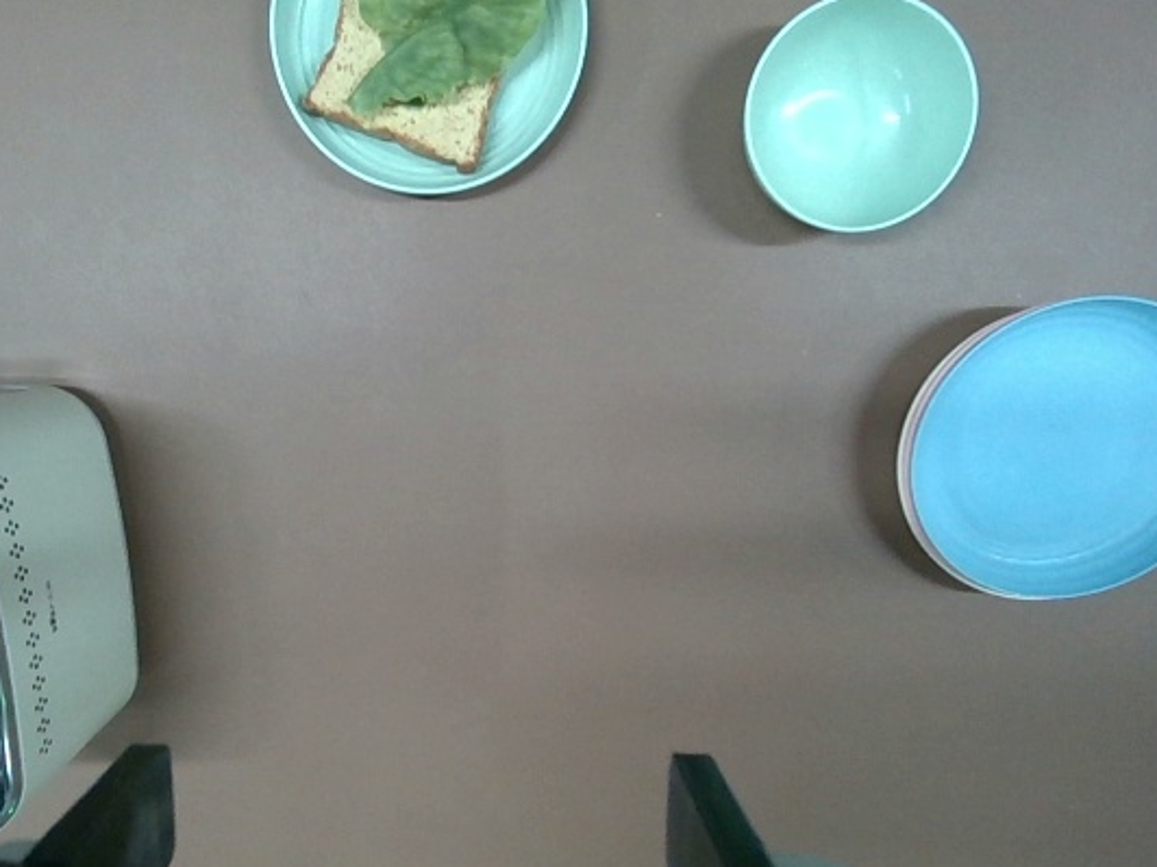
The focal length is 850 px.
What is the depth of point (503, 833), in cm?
64.2
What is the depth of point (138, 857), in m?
0.135
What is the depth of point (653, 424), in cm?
58.1
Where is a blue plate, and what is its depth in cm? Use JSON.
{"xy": [1029, 455], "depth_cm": 56.1}
